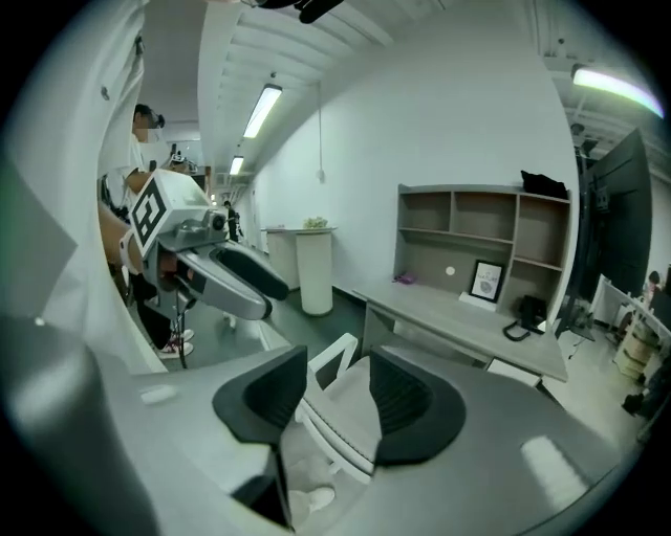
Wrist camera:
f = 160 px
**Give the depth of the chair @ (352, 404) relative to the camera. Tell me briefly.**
The chair @ (352, 404) is at a depth of 55.2 centimeters.

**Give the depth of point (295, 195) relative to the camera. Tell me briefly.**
Point (295, 195) is at a depth of 211.0 centimeters.

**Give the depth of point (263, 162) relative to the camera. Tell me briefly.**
Point (263, 162) is at a depth of 302.1 centimeters.

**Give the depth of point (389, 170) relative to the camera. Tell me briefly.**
Point (389, 170) is at a depth of 97.8 centimeters.

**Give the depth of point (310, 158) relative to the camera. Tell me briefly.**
Point (310, 158) is at a depth of 166.2 centimeters.

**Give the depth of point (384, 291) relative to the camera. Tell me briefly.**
Point (384, 291) is at a depth of 84.1 centimeters.

